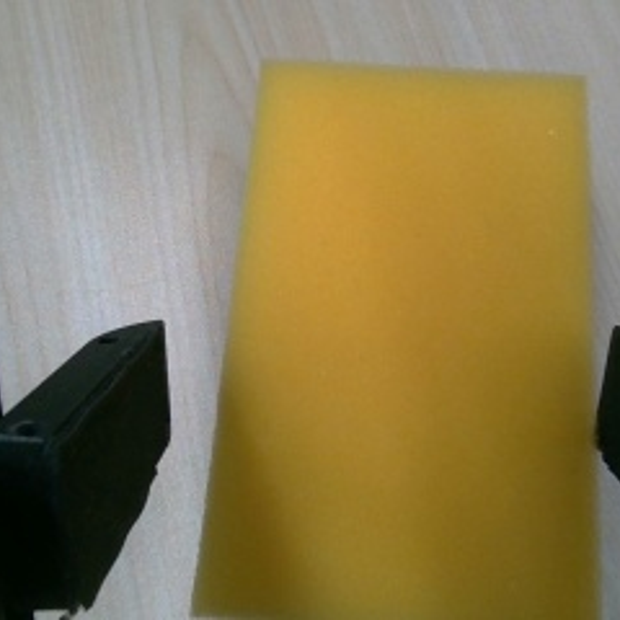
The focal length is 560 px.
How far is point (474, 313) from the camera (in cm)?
10.7
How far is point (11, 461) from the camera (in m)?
0.060
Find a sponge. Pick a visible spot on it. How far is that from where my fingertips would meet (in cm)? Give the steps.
Where the fingertips would meet: pixel (371, 342), depth ≈ 11.2 cm
Sponge: pixel (406, 321), depth ≈ 10.7 cm
Forward = object depth - fingertip depth = 10.7 - 11.2 = -0.5 cm
Right of the fingertips ≈ 0.6 cm
Down from the fingertips ≈ -0.4 cm
Total distance = √(forward² + right² + down²) = √((-0.5)² + 0.6² + (-0.4)²) = 0.9 cm
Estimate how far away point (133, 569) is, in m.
0.130
